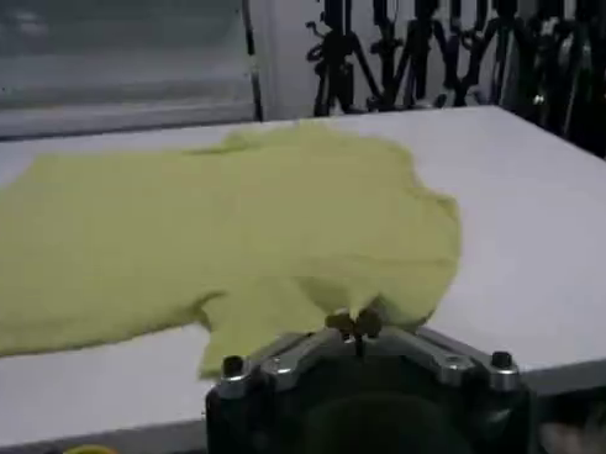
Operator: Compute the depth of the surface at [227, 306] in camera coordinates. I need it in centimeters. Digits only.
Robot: 30
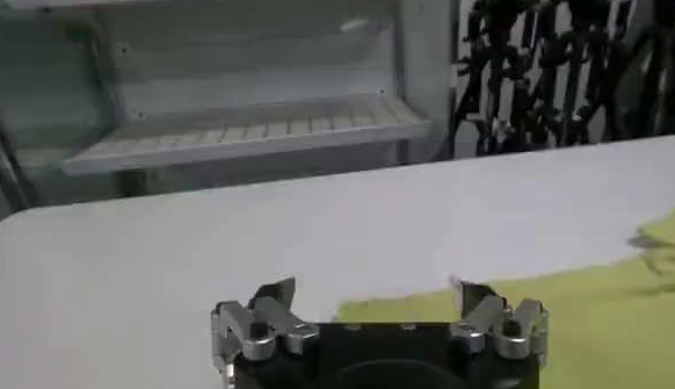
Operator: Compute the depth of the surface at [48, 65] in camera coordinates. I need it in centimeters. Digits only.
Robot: 96
